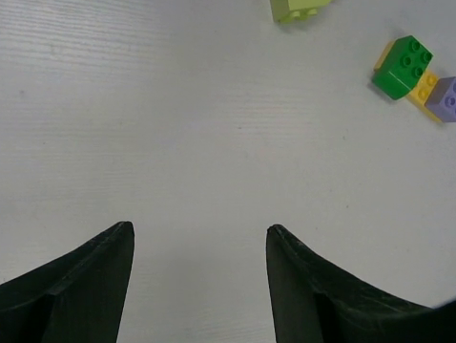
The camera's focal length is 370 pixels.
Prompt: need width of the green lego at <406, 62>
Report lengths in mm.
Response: About 36 mm

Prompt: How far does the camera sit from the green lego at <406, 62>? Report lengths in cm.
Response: About 33.3 cm

